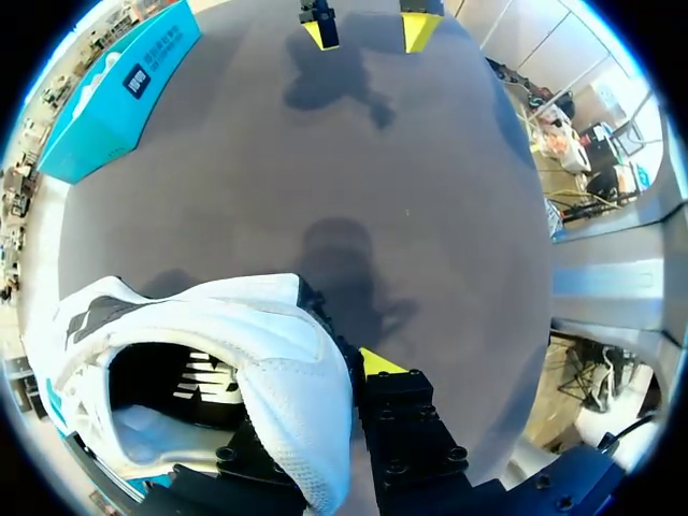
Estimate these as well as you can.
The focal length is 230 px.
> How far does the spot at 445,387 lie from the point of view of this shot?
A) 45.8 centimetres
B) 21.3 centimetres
B)
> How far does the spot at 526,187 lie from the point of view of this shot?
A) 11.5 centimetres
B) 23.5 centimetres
B)
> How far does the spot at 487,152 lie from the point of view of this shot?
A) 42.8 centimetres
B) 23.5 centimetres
B)
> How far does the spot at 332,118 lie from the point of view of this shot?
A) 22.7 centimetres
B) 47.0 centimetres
A)
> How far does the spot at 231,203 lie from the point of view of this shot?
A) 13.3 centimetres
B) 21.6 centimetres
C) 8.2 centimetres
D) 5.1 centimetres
B)
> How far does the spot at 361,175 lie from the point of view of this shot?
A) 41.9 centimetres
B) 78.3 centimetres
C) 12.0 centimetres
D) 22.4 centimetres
D)
